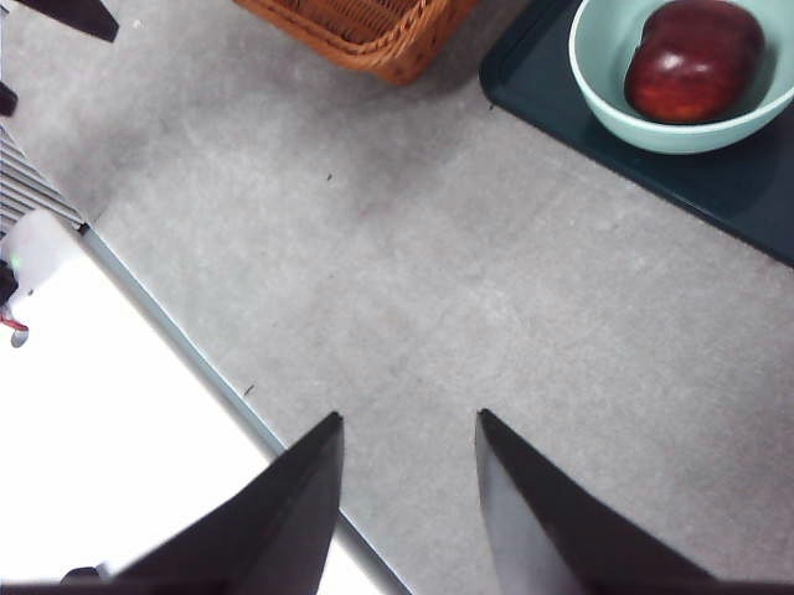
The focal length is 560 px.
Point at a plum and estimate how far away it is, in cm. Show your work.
Location: (694, 60)
Endpoints: (640, 43), (750, 82)
Span in pixels = √((750 − 640)² + (82 − 43)²) = 117 px
Actual span ≈ 5.8 cm
Depth = focal length × actual span / span in pixels = 560 × 5.8 / 117 = 27.8 cm
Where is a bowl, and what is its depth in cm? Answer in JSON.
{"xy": [608, 87], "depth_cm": 32.6}
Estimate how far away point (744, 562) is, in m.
0.252
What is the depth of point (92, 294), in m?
0.438
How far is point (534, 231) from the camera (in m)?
0.335
